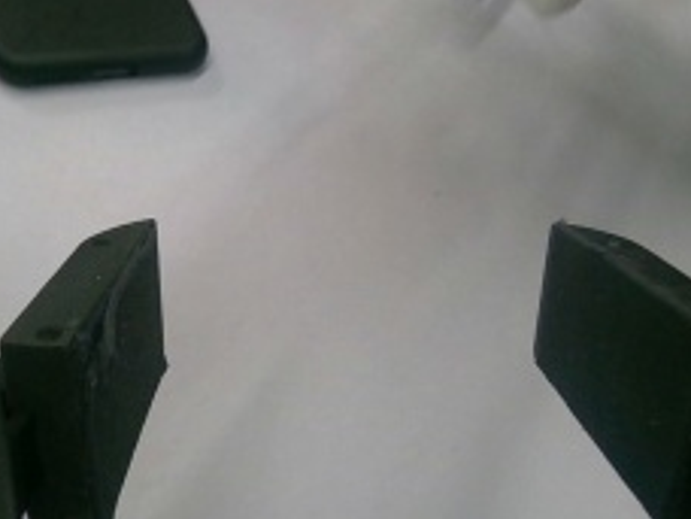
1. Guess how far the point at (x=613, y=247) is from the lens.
roughly 3.9 inches
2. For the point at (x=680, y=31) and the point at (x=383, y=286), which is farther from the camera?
the point at (x=680, y=31)
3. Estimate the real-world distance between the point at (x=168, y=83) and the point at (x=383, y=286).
roughly 4.1 inches
